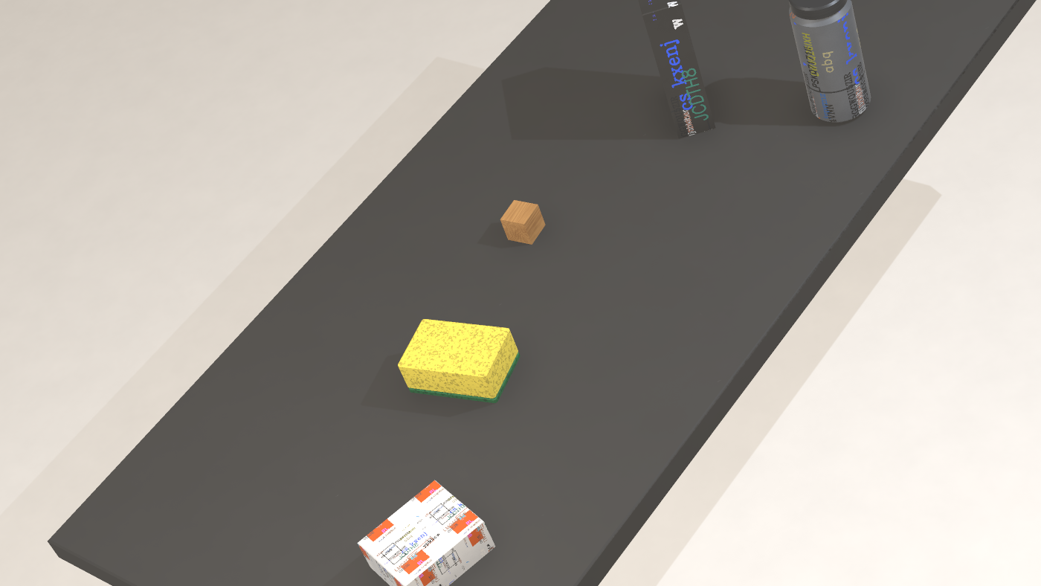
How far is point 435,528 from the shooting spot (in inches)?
69.22

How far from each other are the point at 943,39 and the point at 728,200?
0.983ft

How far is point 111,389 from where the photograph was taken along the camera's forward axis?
9.841 ft

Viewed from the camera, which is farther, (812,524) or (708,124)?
(812,524)

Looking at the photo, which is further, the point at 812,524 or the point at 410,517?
the point at 812,524

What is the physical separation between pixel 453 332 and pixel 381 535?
9.42 inches

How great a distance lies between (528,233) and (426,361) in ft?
0.661

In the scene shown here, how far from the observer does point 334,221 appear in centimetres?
312.9

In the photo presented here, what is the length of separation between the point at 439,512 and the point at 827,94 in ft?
1.949

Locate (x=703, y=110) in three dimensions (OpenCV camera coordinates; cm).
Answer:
(18.8, -18.8, 206.7)

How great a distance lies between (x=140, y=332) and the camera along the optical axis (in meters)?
3.073

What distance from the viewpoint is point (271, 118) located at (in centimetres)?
336.5

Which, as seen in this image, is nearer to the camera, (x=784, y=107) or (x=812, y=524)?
(x=784, y=107)

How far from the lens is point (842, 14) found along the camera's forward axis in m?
1.948

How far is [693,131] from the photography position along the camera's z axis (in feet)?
6.839

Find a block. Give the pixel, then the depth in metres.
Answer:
[523, 221], 2.022 metres

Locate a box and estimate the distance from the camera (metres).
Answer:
(427, 541), 1.751 metres

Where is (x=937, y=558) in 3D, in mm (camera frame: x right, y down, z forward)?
(494, 314, 2383)

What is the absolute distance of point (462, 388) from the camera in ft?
6.228
